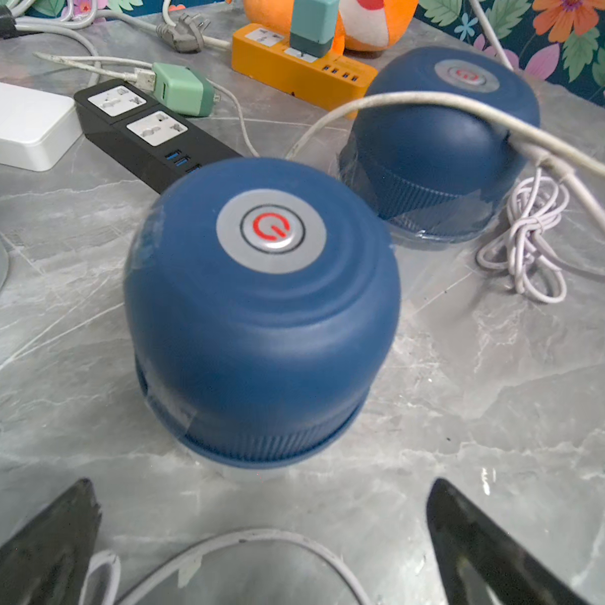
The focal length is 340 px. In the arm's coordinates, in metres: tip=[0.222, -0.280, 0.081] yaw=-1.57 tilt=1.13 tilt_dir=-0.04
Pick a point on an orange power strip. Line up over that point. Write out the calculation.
Orange power strip: pixel (329, 80)
Where the gripper would land: (256, 527)
Error right in the image ≈ 0.066 m
Error up in the image ≈ 0.356 m
Image right, in the arm's axes = (cos(yaw), sin(yaw)) = (cos(-1.57), sin(-1.57)) = (0.001, -1.000)
Image up, in the arm's axes = (-sin(yaw), cos(yaw)) = (1.000, 0.001)
Move = error right × image right + error up × image up = 0.066 × (0.001, -1.000) + 0.356 × (1.000, 0.001) = (0.356, -0.066) m
Goal = tip + move = (0.222, -0.280) + (0.356, -0.066) = (0.578, -0.346) m
Length of the move = √(0.356² + (-0.066)²) = 0.362 m
Already lined up (within 0.02 m)? 0.362 ≥ 0.02, so no
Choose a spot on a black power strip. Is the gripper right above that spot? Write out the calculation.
Black power strip: pixel (161, 147)
Where the gripper would land: (256, 527)
Error right in the image ≈ -0.074 m
Error up in the image ≈ 0.215 m
Image right, in the arm's axes = (cos(yaw), sin(yaw)) = (cos(-1.57), sin(-1.57)) = (0.001, -1.000)
Image up, in the arm's axes = (-sin(yaw), cos(yaw)) = (1.000, 0.001)
Move = error right × image right + error up × image up = -0.074 × (0.001, -1.000) + 0.215 × (1.000, 0.001) = (0.215, 0.074) m
Goal = tip + move = (0.222, -0.280) + (0.215, 0.074) = (0.437, -0.206) m
Length of the move = √(0.215² + 0.074²) = 0.227 m
Lined up (within 0.02 m)? 0.227 ≥ 0.02, so no
